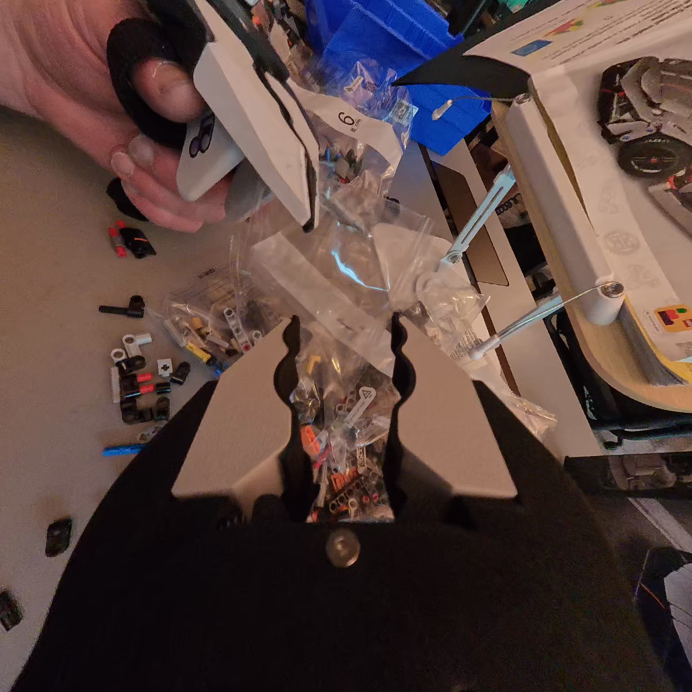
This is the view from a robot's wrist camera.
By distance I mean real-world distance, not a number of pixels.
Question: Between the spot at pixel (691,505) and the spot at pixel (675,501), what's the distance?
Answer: I'd say 0.4 inches.

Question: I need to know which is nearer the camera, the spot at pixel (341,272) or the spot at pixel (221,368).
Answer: That's the spot at pixel (221,368).

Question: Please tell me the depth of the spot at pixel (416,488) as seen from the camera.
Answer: 2.8 inches, roughly.

